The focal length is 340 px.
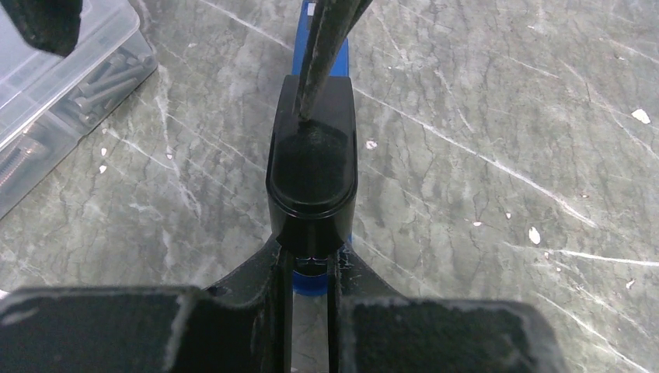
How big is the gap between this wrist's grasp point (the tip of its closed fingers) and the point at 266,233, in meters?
0.030

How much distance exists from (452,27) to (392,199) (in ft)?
0.426

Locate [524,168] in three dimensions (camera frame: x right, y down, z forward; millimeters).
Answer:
(106, -11, 181)

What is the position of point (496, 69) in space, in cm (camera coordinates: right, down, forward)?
(10.4, -7.4, 20.6)

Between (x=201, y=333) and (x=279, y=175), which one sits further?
(x=279, y=175)

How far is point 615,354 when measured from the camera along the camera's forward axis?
147 millimetres

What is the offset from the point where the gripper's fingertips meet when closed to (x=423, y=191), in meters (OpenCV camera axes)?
(0.056, -0.016, 0.026)

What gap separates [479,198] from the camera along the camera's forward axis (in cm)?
17.4

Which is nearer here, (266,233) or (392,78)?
(266,233)

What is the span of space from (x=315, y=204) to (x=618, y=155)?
0.191 m

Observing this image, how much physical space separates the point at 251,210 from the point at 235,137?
0.147ft

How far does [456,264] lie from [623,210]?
0.095 metres

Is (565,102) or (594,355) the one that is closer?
(594,355)

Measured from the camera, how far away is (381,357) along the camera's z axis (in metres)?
0.030

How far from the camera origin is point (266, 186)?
0.096 meters

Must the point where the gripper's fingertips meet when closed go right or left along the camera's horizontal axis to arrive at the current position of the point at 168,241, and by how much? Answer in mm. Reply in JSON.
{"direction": "left", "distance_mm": 73}

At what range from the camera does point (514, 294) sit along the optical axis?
0.512 feet

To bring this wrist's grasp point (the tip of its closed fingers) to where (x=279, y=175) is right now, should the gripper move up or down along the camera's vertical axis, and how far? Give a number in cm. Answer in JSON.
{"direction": "up", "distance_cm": 2.1}

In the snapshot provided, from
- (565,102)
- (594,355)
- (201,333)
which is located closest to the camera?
(201,333)

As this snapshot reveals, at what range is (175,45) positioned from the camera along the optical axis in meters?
0.211

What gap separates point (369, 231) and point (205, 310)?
134 millimetres

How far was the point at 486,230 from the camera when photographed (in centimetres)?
16.8

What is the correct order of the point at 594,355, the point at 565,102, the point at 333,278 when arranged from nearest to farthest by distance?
the point at 333,278, the point at 594,355, the point at 565,102

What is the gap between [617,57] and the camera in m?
0.211

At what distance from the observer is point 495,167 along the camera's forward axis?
0.593ft

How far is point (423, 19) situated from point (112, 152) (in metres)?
0.208

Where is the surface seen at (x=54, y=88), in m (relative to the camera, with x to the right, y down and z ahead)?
(-0.128, -0.046, 0.155)
